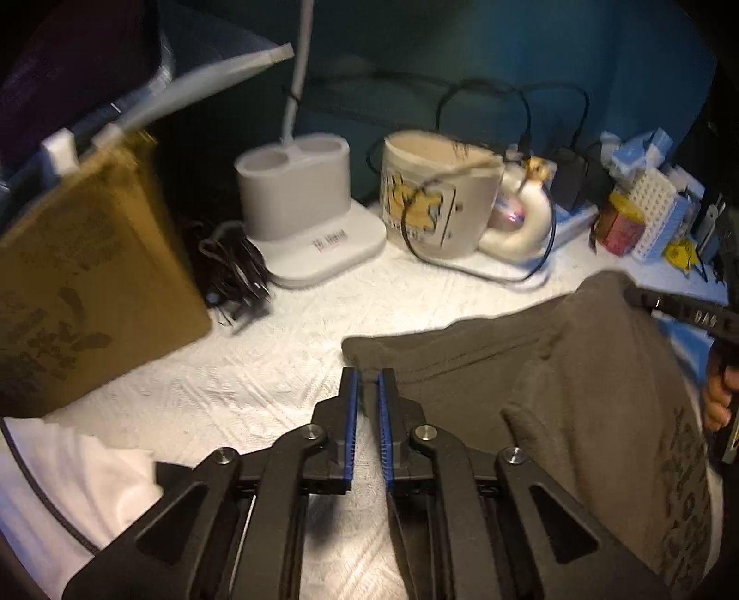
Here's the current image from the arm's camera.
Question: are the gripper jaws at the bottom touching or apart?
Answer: They're slightly apart, with a narrow gap between them.

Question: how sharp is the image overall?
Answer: Soft, with some blur

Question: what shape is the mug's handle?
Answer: It's a thick, rounded loop.

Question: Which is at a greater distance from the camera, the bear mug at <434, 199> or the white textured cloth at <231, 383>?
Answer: bear mug

